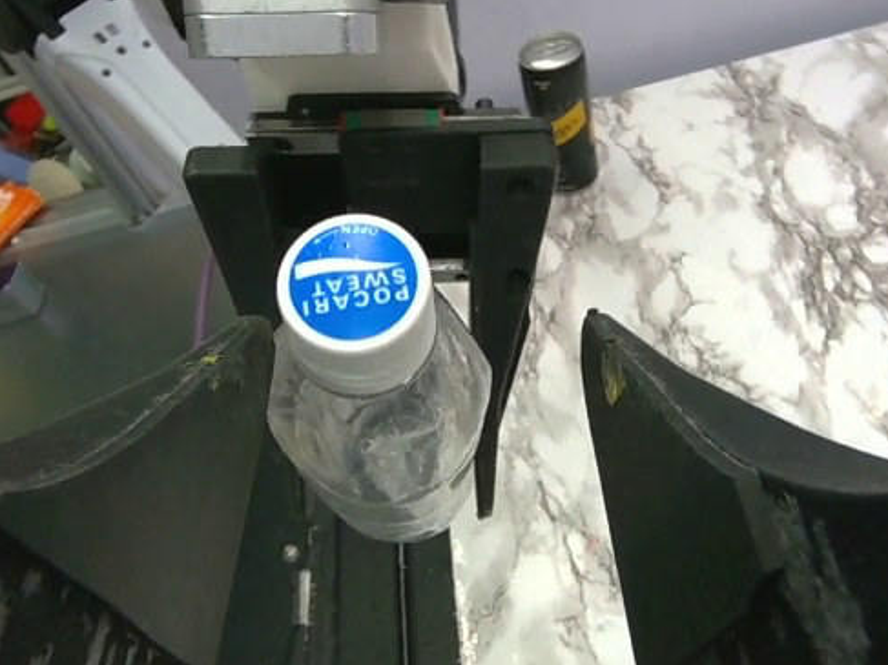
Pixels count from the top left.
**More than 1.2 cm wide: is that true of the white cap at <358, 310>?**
yes

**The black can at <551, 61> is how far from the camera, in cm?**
about 58.4 cm

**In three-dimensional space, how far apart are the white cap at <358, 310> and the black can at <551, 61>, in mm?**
about 488 mm

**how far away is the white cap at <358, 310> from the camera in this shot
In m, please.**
about 0.132 m

